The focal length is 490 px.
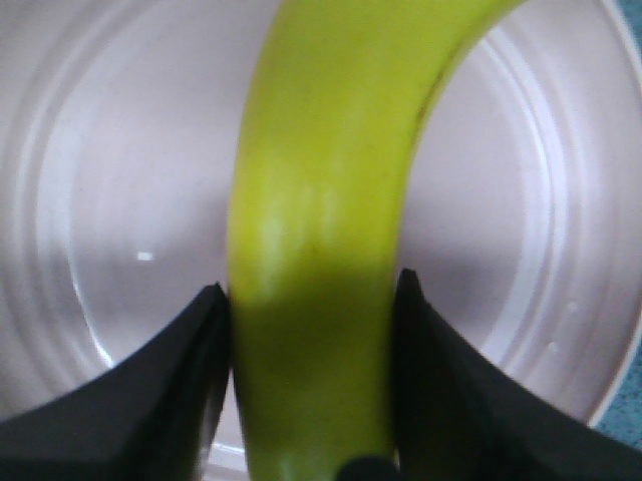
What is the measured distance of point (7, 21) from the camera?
0.382ft

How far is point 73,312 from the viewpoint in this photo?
138 mm

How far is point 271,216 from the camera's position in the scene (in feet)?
0.327

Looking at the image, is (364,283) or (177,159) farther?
(177,159)

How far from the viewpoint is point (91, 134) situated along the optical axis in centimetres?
13.5

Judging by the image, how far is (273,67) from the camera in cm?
10.0

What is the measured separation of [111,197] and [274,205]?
0.063 m

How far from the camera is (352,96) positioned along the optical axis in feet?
0.318

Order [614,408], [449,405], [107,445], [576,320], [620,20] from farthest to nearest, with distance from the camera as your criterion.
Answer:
[614,408] → [576,320] → [620,20] → [449,405] → [107,445]

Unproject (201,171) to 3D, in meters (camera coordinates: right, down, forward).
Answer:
(-0.035, -0.013, 0.141)

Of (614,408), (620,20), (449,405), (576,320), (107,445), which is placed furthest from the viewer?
(614,408)

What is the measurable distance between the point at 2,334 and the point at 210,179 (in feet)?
0.218

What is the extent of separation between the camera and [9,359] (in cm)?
12.9

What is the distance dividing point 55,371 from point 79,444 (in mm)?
86

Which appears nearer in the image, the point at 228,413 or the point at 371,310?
the point at 371,310

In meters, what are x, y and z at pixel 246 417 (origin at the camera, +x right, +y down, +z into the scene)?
(-0.017, 0.045, 0.112)

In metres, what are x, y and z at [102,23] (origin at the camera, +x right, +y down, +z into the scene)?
(-0.057, -0.050, 0.128)

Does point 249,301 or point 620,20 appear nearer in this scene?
point 249,301

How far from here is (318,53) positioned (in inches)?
3.79

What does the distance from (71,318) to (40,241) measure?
2.3 cm

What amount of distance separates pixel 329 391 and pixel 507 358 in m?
0.075

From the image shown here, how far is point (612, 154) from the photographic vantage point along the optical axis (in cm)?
13.6
